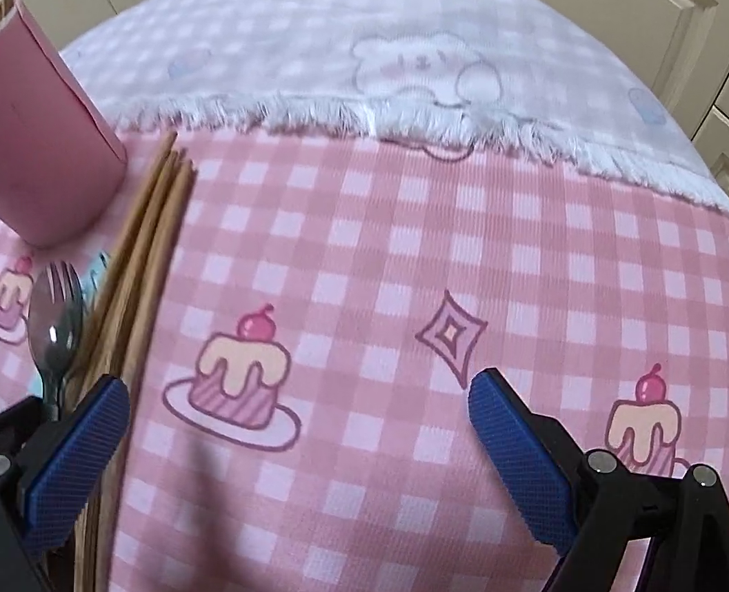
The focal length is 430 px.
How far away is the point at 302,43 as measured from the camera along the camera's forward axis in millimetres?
216

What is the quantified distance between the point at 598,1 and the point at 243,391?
0.663m

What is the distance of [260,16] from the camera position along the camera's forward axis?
0.769 feet

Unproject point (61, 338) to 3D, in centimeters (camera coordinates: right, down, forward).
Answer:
(-12.1, 2.0, 14.0)

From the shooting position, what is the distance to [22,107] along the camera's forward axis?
11.8 centimetres

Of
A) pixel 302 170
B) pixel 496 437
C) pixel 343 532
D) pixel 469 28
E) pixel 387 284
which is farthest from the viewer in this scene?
pixel 469 28

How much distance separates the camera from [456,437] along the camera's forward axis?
137 mm

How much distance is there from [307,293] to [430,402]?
0.200 feet

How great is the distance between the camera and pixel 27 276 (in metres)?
0.173

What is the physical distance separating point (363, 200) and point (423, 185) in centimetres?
2.6

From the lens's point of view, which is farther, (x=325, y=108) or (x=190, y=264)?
(x=325, y=108)

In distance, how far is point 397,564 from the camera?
12.1cm

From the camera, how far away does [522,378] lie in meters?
0.142

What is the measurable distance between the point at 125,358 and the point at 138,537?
0.073 m

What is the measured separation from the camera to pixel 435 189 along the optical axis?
173 millimetres

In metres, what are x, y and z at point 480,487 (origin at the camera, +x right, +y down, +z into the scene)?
(0.040, 0.064, 0.129)

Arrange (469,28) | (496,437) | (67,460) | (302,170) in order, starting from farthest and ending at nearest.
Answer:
1. (469,28)
2. (302,170)
3. (496,437)
4. (67,460)

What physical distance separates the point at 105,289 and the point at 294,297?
3.25 inches

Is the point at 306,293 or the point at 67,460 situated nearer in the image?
the point at 67,460

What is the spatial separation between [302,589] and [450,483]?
0.202 feet

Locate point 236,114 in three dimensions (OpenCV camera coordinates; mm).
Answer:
(-63, -92, 194)

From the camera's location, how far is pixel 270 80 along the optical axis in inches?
8.04
